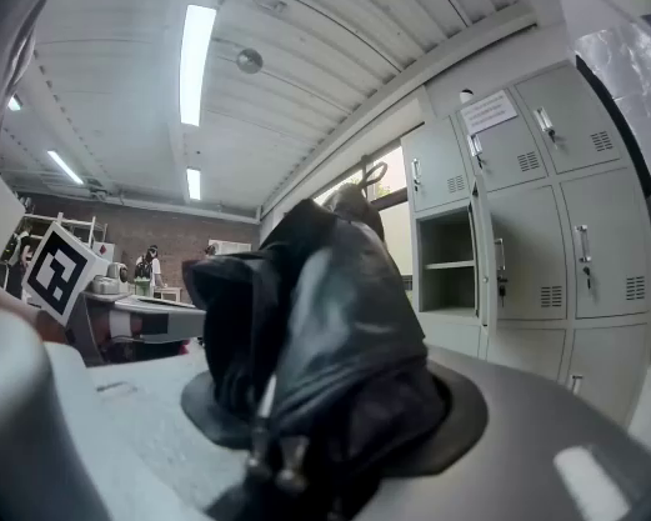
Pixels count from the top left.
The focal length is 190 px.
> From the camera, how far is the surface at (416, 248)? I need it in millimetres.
approx. 796 millimetres
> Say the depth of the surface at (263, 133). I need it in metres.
approx. 2.044 metres
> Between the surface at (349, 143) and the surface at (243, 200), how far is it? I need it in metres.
approx. 3.020 metres
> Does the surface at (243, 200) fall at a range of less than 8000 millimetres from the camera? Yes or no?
yes
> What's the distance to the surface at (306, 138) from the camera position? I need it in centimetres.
approx. 218.2 centimetres
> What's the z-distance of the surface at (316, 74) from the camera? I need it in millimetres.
approx. 1281 millimetres
